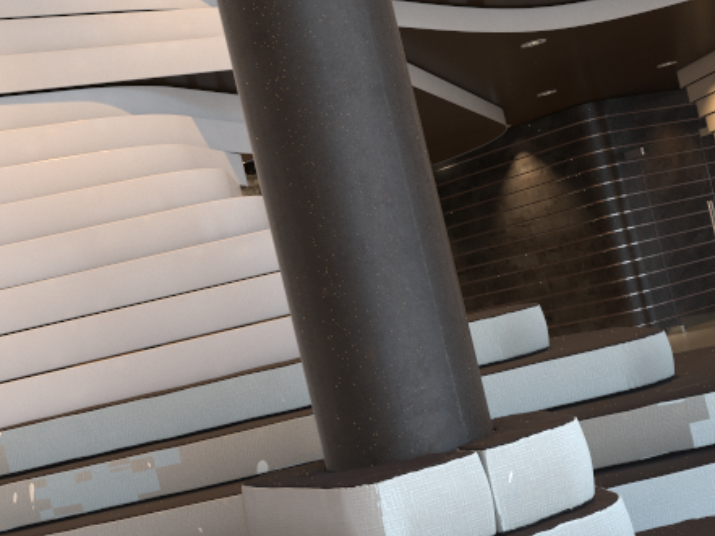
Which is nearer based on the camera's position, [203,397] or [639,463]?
[639,463]

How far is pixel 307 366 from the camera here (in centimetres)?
308

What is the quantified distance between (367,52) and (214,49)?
4.16 meters

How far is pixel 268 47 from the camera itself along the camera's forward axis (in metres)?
3.01

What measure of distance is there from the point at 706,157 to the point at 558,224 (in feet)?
6.40

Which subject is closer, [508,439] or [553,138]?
[508,439]

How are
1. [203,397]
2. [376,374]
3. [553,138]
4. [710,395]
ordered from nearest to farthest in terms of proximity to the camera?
[376,374] → [710,395] → [203,397] → [553,138]

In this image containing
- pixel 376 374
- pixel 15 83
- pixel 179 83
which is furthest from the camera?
pixel 179 83

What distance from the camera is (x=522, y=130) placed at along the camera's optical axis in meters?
16.5

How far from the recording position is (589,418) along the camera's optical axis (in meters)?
4.45

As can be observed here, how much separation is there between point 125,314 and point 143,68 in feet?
5.59

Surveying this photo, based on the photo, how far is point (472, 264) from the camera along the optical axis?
57.4 feet

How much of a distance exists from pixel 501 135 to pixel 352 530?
47.0ft

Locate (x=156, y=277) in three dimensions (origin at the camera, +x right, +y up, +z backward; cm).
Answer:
(-80, -4, -563)

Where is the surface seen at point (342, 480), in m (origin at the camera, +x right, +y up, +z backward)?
(-0.03, -0.42, -2.84)

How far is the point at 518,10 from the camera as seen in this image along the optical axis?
1026cm

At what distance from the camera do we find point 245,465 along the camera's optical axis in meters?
4.88

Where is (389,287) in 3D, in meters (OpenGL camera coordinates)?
(0.07, -0.04, -2.97)

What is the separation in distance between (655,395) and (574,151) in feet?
38.2

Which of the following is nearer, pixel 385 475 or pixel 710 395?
pixel 385 475

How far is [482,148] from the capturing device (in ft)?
56.0

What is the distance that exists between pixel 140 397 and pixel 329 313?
7.62ft

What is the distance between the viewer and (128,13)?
6.91 m
